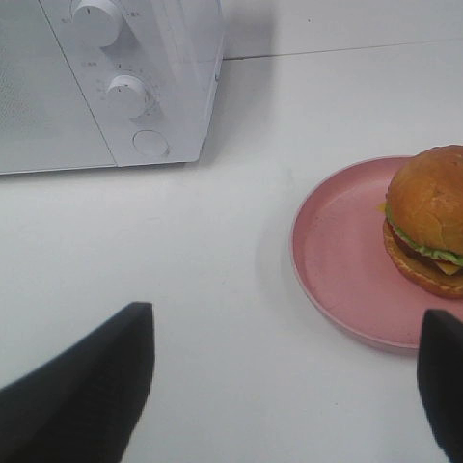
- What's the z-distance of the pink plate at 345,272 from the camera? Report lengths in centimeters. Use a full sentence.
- Measured from the camera, the pink plate at 345,272 is 42.5cm away.
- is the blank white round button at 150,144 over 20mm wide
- yes
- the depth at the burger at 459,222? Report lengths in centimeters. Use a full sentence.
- The depth of the burger at 459,222 is 34.2cm.
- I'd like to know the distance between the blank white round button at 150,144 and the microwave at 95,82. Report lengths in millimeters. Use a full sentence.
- The Euclidean distance from the blank white round button at 150,144 to the microwave at 95,82 measures 82mm.
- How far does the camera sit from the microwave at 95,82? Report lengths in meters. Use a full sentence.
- The camera sees the microwave at 95,82 at a depth of 0.462m.
